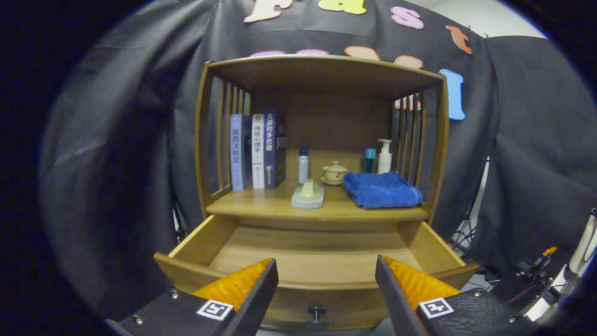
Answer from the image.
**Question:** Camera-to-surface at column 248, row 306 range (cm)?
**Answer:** 7.2 centimetres

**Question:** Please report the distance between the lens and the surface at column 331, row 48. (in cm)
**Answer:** 63.6 centimetres

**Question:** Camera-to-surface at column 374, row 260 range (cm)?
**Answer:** 37.8 centimetres

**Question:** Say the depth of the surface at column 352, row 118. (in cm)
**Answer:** 70.1 centimetres

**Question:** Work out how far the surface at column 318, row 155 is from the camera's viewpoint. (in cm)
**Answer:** 73.0 centimetres

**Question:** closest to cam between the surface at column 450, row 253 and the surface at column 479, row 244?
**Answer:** the surface at column 450, row 253

